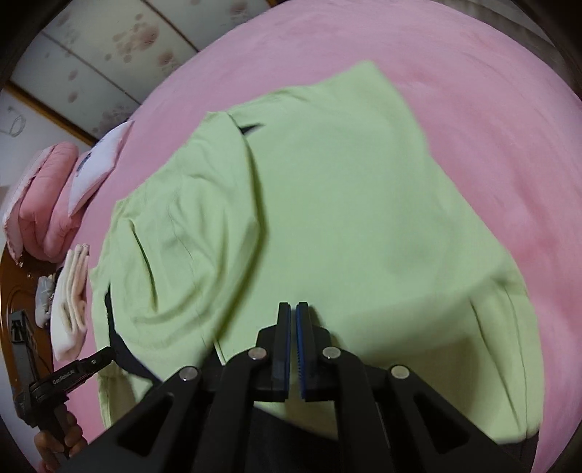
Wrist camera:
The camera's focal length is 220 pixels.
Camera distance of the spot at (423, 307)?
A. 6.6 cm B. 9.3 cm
B
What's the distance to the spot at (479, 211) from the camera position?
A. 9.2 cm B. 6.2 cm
A
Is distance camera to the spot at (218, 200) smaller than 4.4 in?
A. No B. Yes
A
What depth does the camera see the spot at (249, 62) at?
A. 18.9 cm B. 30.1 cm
B
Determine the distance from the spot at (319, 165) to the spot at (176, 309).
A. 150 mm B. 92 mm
A
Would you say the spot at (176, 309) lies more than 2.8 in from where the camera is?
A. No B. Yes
B
